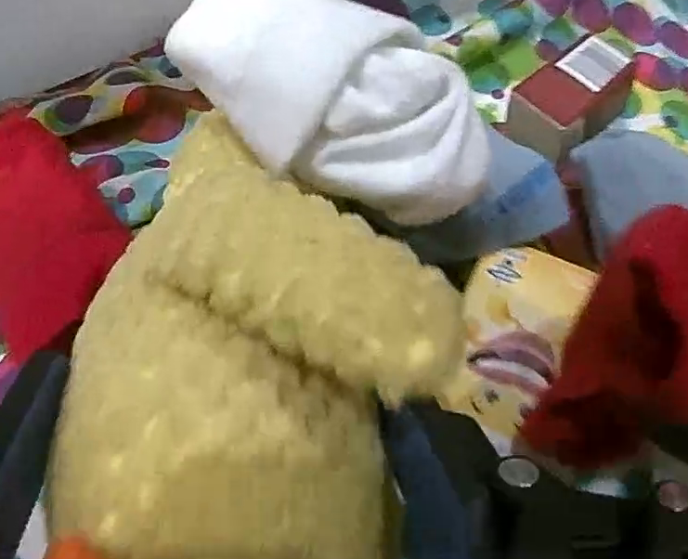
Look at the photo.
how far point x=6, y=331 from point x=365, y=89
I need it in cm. 15.2
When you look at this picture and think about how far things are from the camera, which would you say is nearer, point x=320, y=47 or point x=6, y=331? point x=320, y=47
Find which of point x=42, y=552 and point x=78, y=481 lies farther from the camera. point x=42, y=552
